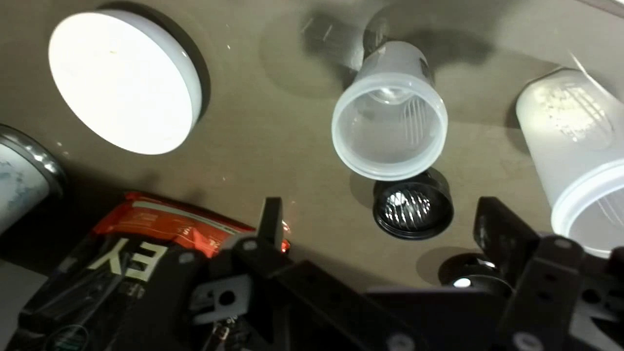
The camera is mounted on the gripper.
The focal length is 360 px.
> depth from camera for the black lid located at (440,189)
I'd say 40.8 cm.
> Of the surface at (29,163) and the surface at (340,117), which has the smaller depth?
That's the surface at (340,117).
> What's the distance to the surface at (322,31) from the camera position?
That's 37.6 cm.
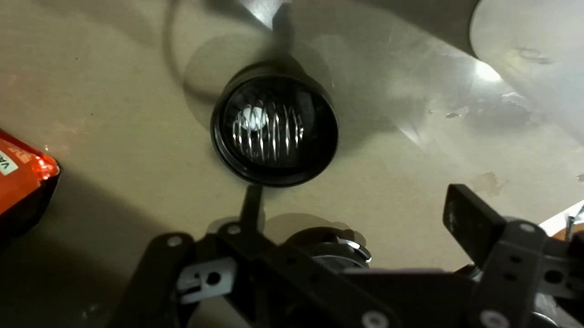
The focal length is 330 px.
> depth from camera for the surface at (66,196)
I'd say 35.5 cm.
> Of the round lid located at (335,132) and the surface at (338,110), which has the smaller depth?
That's the round lid located at (335,132).
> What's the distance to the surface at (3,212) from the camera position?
That's 27.6 cm.
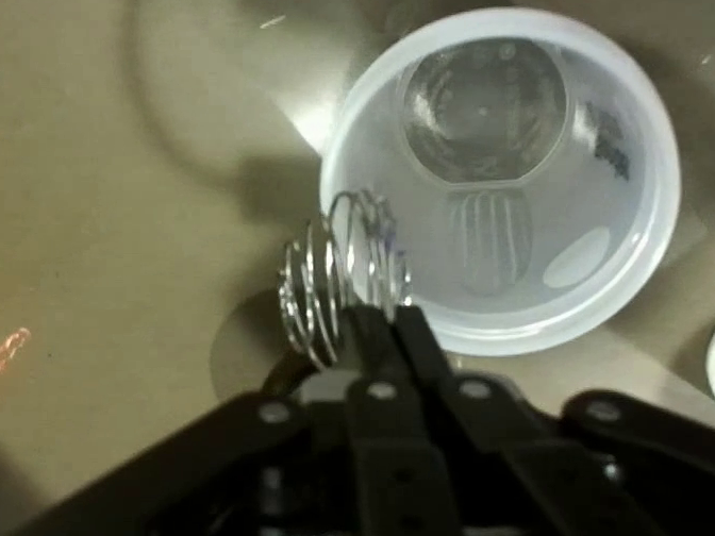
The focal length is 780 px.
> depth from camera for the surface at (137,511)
I'd say 9.3 cm.
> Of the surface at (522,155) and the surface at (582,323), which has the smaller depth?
That's the surface at (582,323).
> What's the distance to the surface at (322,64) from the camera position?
That's 33.3 cm.
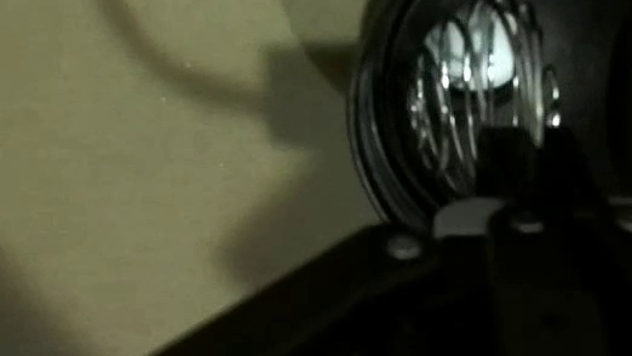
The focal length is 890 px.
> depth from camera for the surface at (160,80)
I'd say 25.6 cm.
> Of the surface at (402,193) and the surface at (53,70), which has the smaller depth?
That's the surface at (402,193).
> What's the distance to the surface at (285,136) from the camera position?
That's 25.5 cm.
